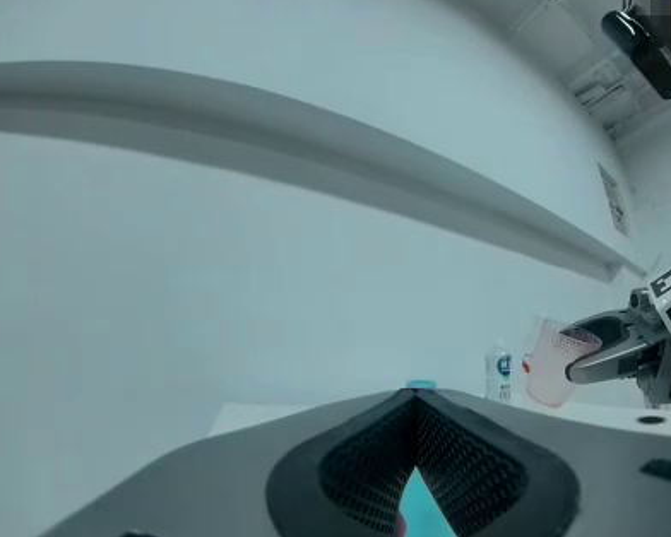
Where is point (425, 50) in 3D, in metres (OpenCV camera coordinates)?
(0.321, -0.953, 0.872)

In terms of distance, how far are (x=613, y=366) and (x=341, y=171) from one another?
2.669 ft

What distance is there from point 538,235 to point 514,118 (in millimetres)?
607

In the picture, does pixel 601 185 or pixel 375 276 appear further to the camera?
pixel 601 185

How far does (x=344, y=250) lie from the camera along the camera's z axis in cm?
75.0

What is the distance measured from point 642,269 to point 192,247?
285.9 cm

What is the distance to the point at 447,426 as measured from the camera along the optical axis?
2.86 inches

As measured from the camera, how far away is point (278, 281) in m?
0.690

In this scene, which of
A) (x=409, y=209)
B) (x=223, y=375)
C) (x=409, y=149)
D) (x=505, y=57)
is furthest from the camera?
(x=505, y=57)

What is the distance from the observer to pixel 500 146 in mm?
847

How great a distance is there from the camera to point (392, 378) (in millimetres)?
694

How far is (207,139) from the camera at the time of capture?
727 millimetres

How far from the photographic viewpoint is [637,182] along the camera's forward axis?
4.365 feet

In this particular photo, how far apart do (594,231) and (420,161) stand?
1164mm

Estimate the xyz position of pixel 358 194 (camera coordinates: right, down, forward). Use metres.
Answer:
(0.066, -0.234, 0.800)

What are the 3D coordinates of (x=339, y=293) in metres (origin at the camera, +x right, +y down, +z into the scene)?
(0.011, 0.068, 0.719)

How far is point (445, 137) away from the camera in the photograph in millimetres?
759

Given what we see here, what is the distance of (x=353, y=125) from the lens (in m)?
0.694

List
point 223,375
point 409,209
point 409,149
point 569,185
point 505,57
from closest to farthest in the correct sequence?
point 223,375 < point 409,149 < point 409,209 < point 569,185 < point 505,57

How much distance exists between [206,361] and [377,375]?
43.7cm

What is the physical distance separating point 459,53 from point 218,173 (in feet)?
4.003

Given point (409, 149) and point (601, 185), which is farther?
point (601, 185)

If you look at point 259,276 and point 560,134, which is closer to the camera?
point 259,276
